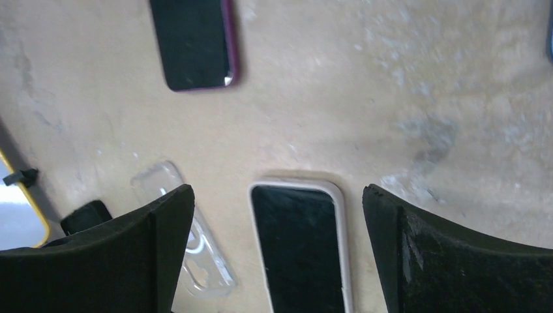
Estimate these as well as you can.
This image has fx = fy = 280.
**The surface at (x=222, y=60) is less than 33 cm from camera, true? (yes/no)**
yes

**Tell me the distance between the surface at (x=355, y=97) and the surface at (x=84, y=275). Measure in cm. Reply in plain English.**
About 15 cm apart.

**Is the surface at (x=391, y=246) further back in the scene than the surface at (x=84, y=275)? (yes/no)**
yes

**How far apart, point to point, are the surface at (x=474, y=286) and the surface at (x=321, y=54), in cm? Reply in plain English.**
14 cm or so.

